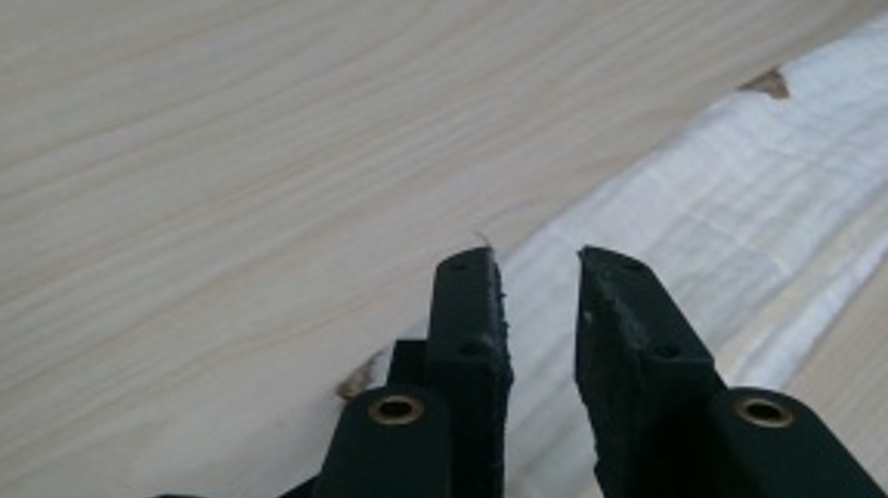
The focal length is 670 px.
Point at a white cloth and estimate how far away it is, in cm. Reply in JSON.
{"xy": [765, 208], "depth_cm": 20.4}
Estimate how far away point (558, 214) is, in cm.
20.5
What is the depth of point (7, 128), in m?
0.223
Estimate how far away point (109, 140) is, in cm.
22.2
